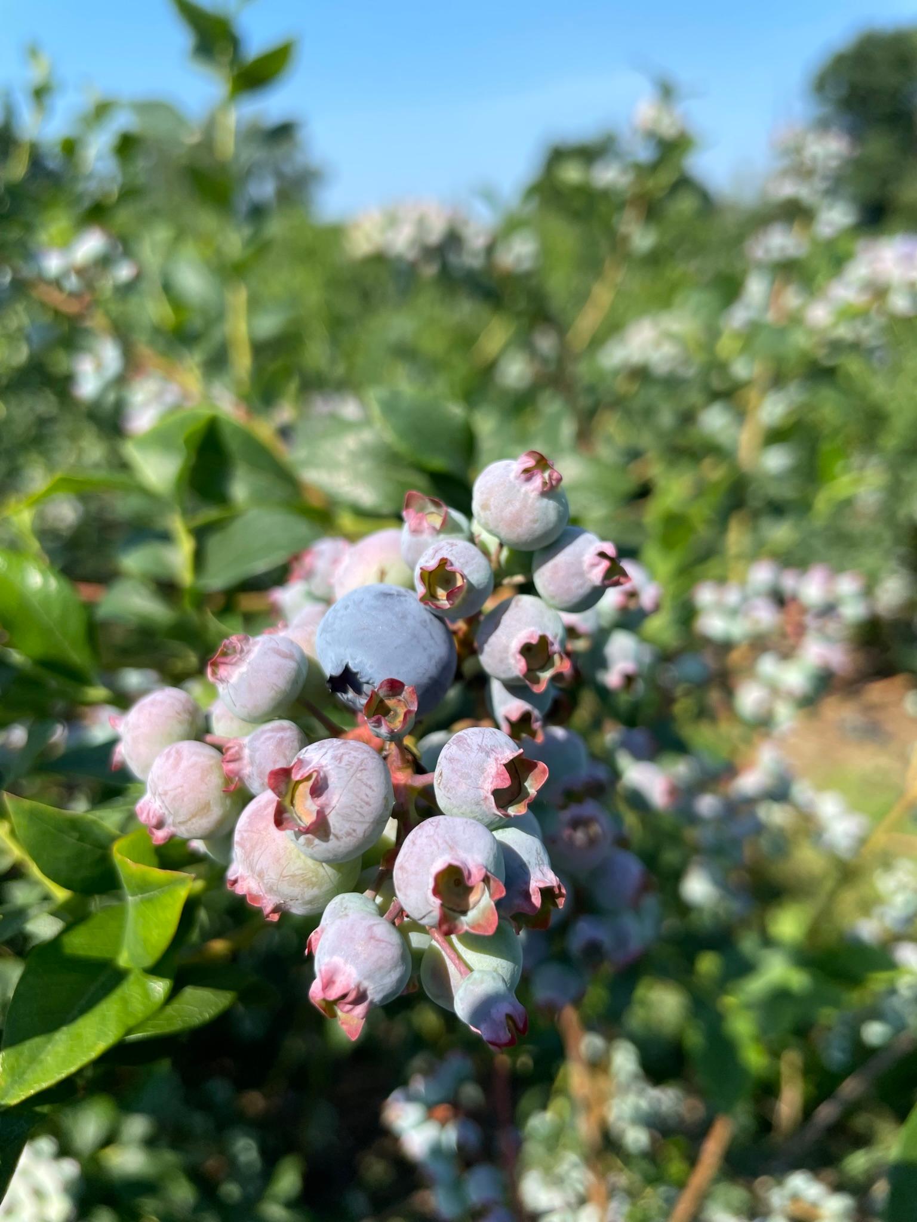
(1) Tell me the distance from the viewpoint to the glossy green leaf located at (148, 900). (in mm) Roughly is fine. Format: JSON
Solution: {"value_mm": 125}
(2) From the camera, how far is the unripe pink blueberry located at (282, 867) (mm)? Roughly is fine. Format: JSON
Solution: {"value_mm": 111}
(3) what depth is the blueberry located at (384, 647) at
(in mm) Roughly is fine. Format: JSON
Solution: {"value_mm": 115}
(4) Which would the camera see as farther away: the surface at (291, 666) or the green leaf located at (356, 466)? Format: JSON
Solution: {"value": "green leaf located at (356, 466)"}
